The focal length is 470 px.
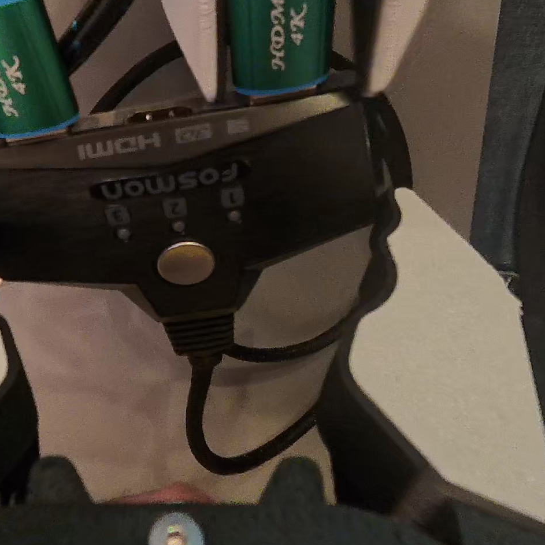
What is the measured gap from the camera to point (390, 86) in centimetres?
22.0

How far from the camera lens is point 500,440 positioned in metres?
0.073

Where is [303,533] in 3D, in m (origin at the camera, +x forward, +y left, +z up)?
(0.055, -0.002, -0.027)

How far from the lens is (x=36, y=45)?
7.5 cm

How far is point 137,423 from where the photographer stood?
0.791 ft

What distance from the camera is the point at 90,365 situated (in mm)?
223

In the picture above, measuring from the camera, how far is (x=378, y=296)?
9.6 cm

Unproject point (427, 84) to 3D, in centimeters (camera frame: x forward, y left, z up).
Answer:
(24.5, -7.3, 9.7)

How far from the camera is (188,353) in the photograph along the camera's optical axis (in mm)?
127

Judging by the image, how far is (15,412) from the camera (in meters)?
0.067

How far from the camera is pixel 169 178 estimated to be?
97 millimetres
